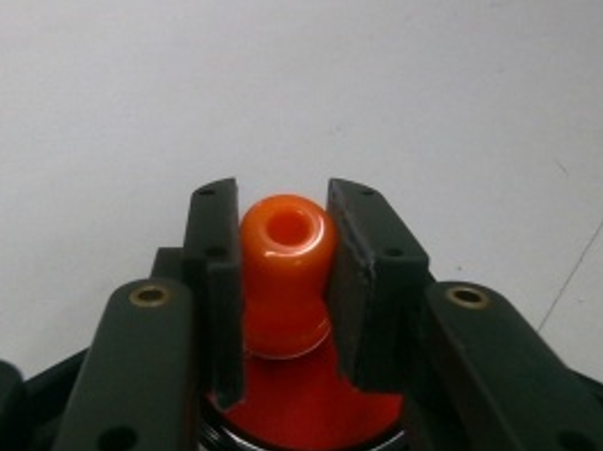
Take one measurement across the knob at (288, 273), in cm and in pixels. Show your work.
Physical size ≈ 3.3 cm
Edge pixels: (288, 195), (288, 358)
Size in pixels = 358 - 195 = 163 px
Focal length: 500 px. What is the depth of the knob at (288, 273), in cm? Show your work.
Depth = focal length × physical size / size in pixels = 500 × 3.3 / 163 = 10.1 cm
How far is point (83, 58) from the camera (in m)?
0.19
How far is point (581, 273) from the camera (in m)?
0.14
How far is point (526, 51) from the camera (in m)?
0.21
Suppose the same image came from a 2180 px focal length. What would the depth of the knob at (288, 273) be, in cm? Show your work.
Depth = focal length × physical size / size in pixels = 2180 × 3.3 / 163 = 44.1 cm
